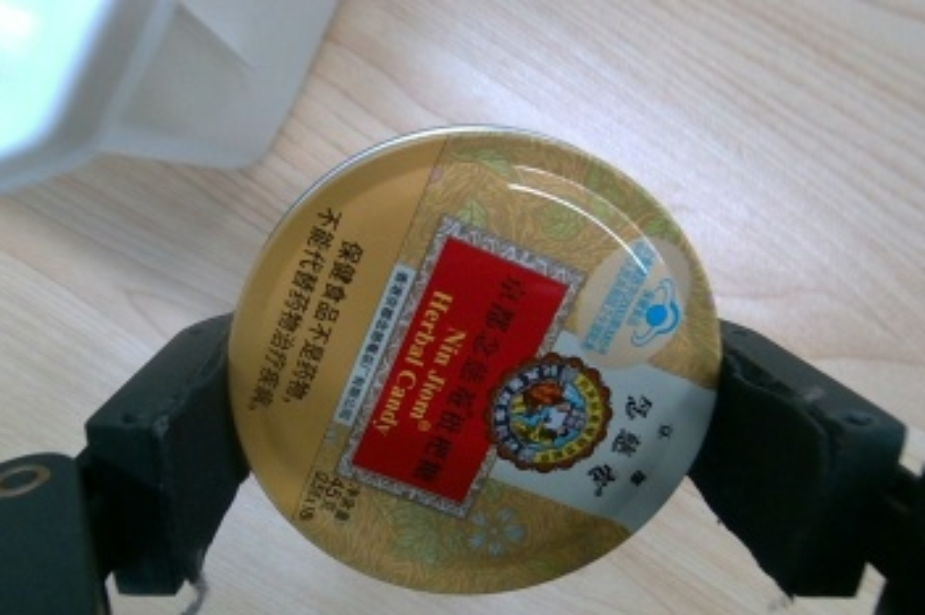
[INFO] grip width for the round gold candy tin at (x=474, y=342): 6.8 cm
